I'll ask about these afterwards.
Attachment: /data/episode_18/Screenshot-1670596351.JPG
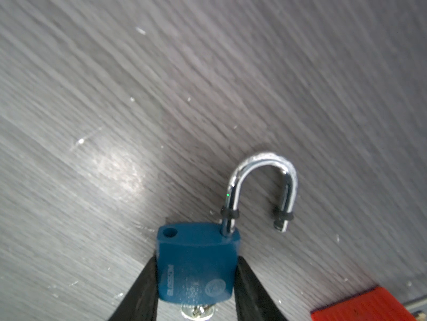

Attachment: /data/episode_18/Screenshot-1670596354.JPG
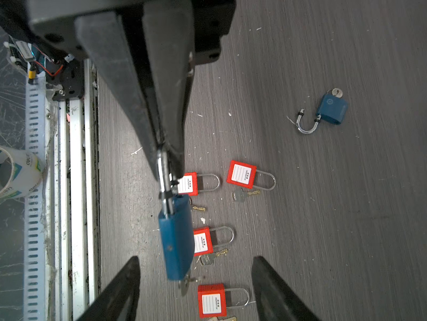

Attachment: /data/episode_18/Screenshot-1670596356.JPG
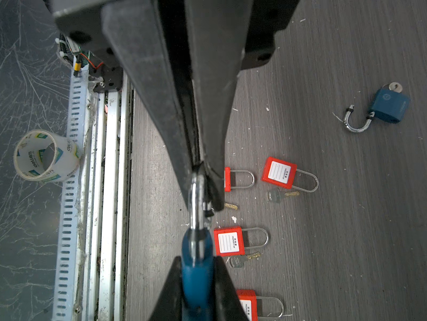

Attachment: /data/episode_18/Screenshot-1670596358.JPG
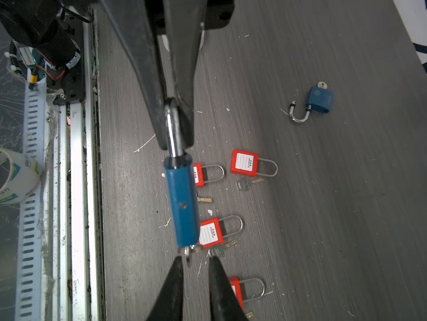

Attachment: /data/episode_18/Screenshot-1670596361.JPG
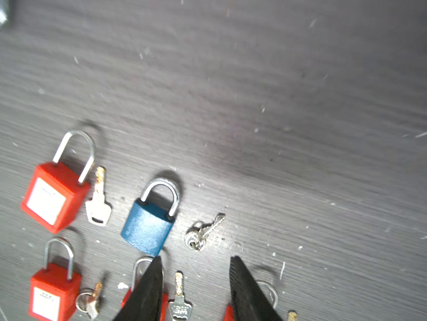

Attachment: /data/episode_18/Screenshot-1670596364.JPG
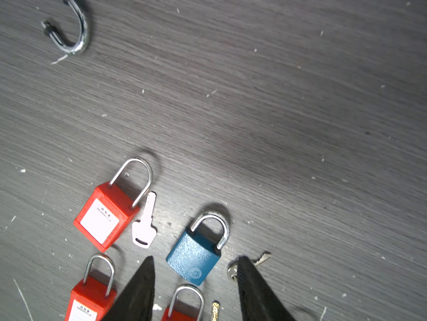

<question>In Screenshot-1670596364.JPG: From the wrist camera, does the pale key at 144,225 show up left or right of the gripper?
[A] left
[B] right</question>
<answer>[A]</answer>
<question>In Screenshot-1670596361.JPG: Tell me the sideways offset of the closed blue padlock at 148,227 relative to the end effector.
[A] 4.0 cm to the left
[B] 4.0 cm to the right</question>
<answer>[A]</answer>
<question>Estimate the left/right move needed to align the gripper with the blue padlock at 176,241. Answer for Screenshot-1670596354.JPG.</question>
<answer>1.1 cm to the left</answer>
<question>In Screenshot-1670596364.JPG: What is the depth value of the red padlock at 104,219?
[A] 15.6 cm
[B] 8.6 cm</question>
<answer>[A]</answer>
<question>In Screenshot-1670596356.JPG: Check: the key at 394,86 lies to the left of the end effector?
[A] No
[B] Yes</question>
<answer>[A]</answer>
